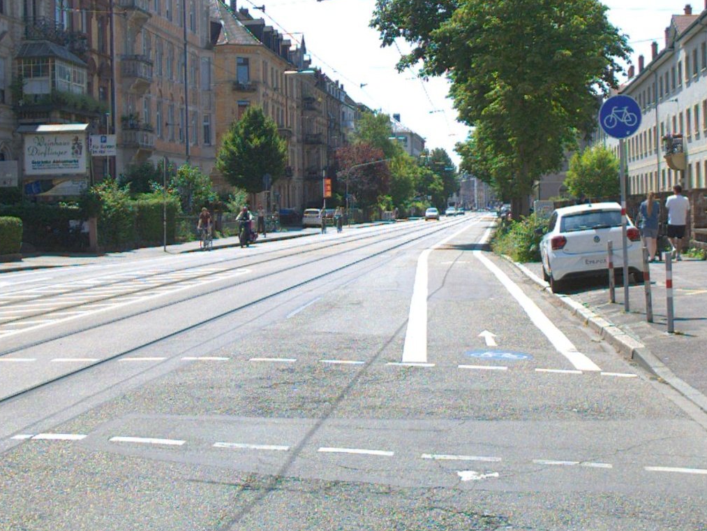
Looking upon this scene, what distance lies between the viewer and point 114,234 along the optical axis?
4444 cm

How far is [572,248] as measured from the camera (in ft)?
65.9

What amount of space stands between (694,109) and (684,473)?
59012mm

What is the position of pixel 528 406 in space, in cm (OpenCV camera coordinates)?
(140, 108, 913)

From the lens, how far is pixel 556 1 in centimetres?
3685

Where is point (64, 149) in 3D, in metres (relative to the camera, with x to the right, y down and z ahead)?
(-11.09, -4.22, 42.90)

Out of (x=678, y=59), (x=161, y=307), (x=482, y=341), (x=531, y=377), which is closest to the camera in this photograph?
(x=531, y=377)

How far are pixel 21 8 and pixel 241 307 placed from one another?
36540 millimetres

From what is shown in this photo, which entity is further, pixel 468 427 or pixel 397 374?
pixel 397 374

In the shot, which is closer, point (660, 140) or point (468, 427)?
point (468, 427)

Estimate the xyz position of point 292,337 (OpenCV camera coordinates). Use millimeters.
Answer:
(-742, 820, 13566)

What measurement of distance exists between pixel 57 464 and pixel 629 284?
1392 cm

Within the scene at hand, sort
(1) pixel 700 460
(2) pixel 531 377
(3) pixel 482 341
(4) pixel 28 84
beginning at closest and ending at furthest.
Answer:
(1) pixel 700 460
(2) pixel 531 377
(3) pixel 482 341
(4) pixel 28 84

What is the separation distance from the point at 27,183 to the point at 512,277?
25.0 meters

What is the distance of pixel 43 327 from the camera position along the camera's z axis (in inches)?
628

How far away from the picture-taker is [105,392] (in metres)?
9.90

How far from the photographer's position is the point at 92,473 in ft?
22.4

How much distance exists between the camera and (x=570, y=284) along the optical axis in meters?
21.3

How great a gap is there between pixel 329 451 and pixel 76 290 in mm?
16673

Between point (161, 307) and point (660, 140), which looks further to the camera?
point (660, 140)

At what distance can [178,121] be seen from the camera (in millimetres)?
75181

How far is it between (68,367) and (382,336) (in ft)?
12.9

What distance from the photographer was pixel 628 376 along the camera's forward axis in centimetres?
1083
